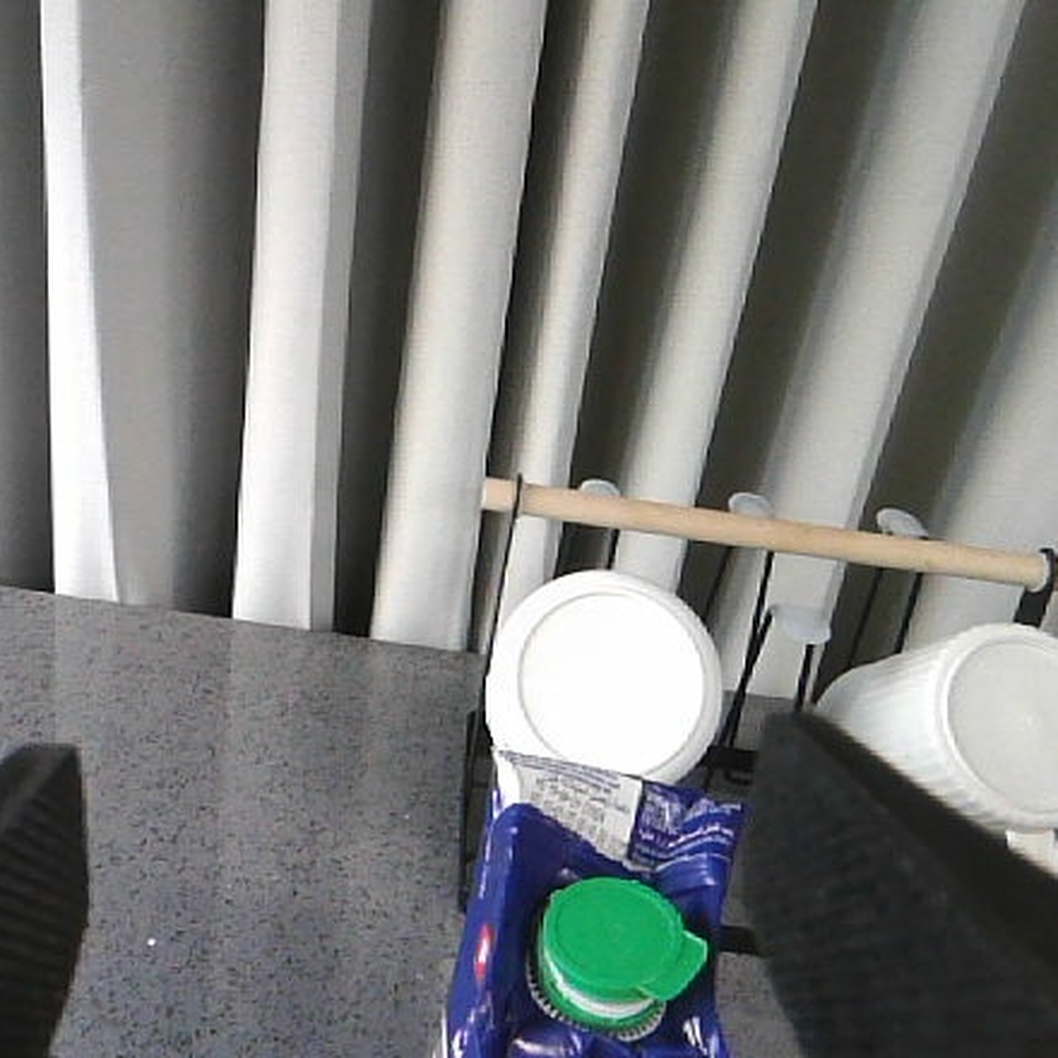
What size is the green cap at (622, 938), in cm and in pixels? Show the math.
Physical span ≈ 3.3 cm
Opposite edges: (551, 1003), (665, 900)
Span in pixels = √((665 − 551)² + (1003 − 900)²) = 154 px
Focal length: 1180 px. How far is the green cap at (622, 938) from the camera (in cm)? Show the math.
Distance from the camera = focal length × physical span / span in pixels = 1180 × 3.3 / 154 = 25.3 cm
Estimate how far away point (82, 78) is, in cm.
55.3
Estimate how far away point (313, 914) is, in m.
0.501
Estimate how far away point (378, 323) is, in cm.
62.5
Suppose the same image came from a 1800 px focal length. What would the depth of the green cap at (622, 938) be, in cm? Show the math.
Distance from the camera = focal length × physical span / span in pixels = 1800 × 3.3 / 154 = 38.6 cm
